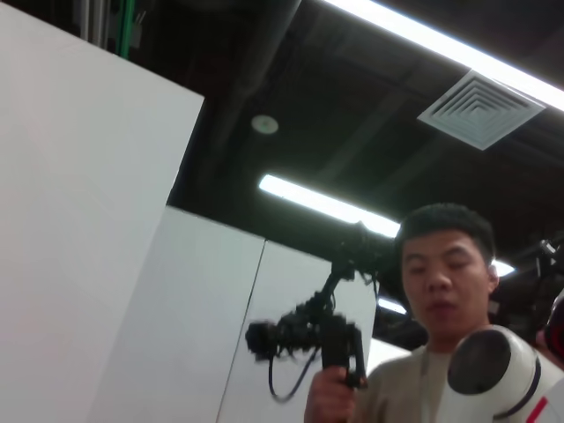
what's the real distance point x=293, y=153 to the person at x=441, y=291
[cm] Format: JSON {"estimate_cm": 321.3}
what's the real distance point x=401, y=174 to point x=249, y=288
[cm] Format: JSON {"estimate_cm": 263.0}
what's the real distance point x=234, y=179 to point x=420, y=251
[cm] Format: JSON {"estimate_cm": 344.7}
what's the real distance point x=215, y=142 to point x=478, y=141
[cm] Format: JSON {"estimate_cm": 174.5}
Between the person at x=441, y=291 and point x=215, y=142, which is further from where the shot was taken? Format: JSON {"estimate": "point x=215, y=142"}
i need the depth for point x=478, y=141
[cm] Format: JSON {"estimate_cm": 325.7}
